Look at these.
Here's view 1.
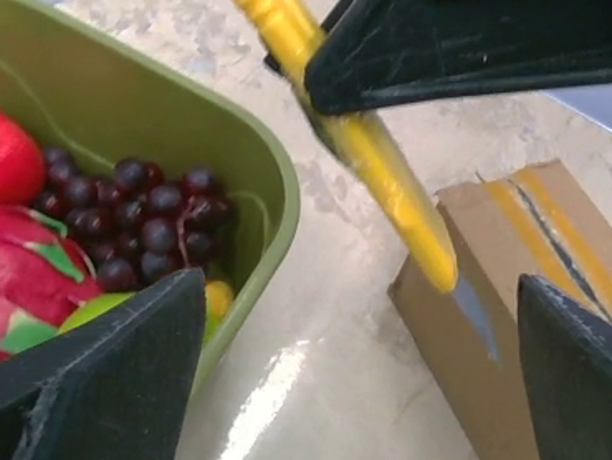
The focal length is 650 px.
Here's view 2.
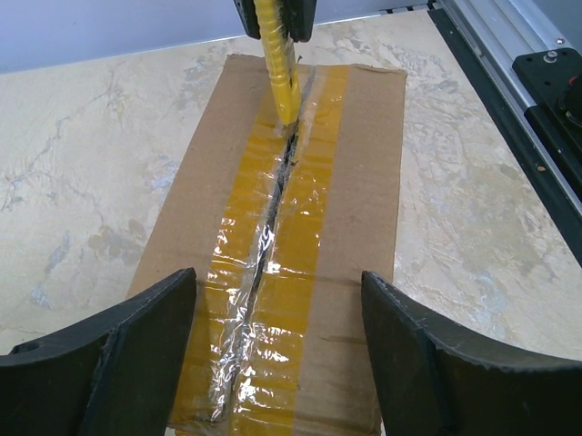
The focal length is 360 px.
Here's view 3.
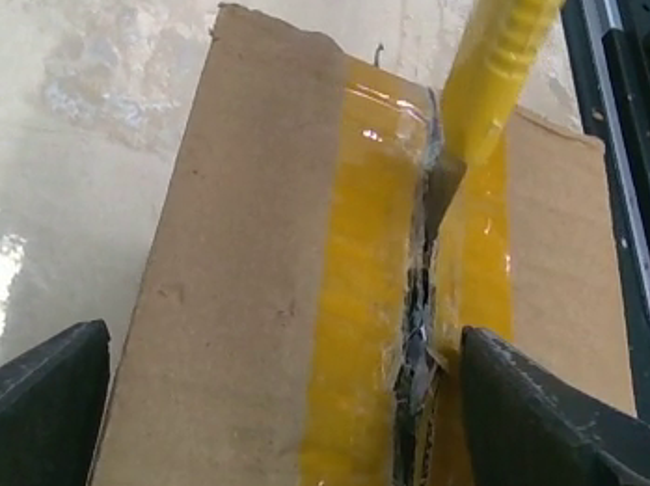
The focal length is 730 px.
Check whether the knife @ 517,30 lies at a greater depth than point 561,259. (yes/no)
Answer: No.
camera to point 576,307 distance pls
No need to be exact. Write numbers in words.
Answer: One hundred sixty-nine millimetres.
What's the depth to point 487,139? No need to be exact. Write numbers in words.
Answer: One hundred forty-one millimetres.
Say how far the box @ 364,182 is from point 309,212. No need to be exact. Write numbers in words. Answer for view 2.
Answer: Thirty-two millimetres.
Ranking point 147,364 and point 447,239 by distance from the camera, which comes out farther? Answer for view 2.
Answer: Point 447,239.
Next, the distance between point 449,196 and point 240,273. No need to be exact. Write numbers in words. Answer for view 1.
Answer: One hundred forty-five millimetres.
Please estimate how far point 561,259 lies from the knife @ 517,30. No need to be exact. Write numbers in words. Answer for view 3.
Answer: Sixty-nine millimetres.
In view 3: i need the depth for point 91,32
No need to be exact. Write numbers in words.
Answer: Three hundred twenty-seven millimetres.
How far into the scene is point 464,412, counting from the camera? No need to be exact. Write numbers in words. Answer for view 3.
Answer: One hundred forty-two millimetres.
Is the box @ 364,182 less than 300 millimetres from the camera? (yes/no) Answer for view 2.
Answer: Yes.
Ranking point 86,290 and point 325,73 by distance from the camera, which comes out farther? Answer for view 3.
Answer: Point 86,290.
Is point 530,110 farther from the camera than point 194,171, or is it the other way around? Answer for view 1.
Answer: Point 530,110.
